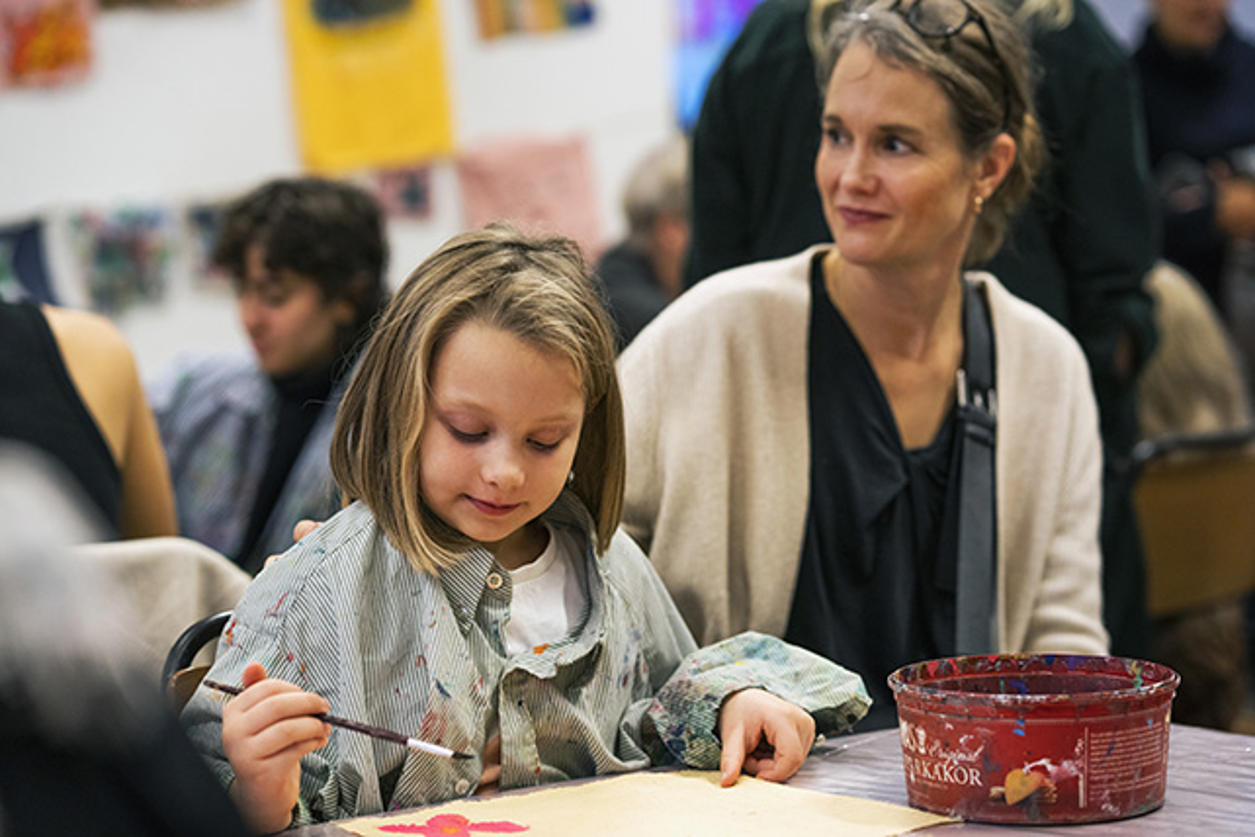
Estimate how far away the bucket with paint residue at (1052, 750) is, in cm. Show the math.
Opposite edges: (900, 739), (1169, 739)
Actual span ≈ 23.5 cm
Span in pixels = 1169 - 900 = 269 px
Focal length ≈ 1690 px
Depth = focal length · actual span / span in pixels = 1690 · 23.5 / 269 = 147.6 cm
